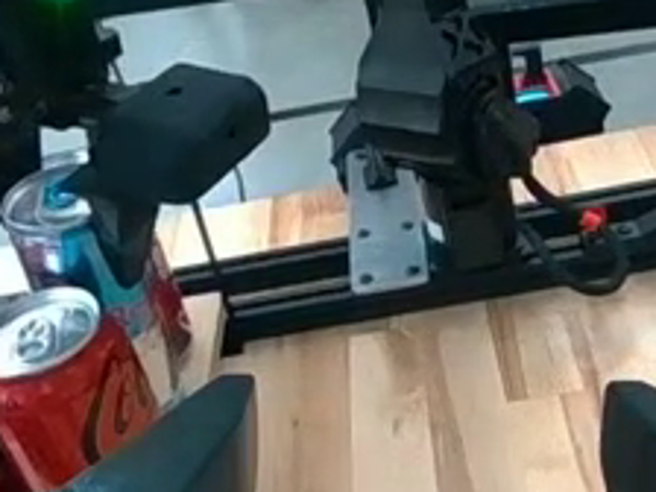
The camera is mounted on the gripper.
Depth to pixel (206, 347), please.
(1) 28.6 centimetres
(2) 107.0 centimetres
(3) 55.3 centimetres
(3)
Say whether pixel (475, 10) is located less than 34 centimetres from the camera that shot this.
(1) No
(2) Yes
(1)
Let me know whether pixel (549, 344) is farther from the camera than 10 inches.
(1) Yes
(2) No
(1)
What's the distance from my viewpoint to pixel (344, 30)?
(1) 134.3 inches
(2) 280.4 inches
(1)
